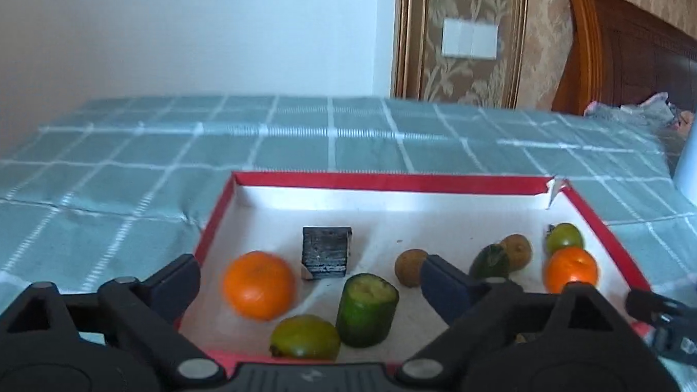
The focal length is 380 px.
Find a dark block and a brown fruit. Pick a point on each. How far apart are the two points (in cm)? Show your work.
Dark block: at (327, 252), depth: about 23.9 cm
Brown fruit: at (410, 268), depth: about 24.0 cm
Offset across the image: about 5.6 cm
Depth offset = 24.0 - 23.9 = 0.1 cm
Total distance = sqrt(offset across the image^2 + depth offset^2) = sqrt(5.6^2 + 0.1^2) = 5.6 cm
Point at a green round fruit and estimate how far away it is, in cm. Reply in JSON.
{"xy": [305, 337], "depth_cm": 17.7}
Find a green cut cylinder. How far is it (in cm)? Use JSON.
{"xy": [366, 310], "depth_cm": 19.4}
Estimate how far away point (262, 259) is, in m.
0.222
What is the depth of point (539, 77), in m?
1.016
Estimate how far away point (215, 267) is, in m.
0.258
